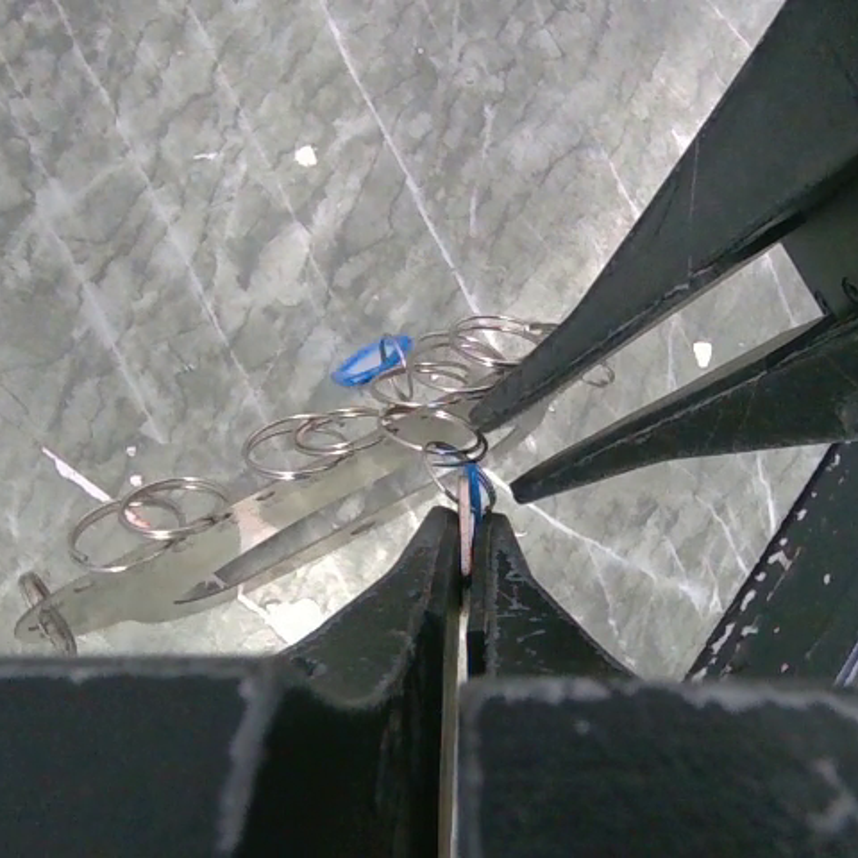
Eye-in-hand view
is the blue tag at (383, 353) on the gripper's right side
Return a boolean.
false

Estimate how far from the lens the blue tag at (383, 353) is.
248 mm

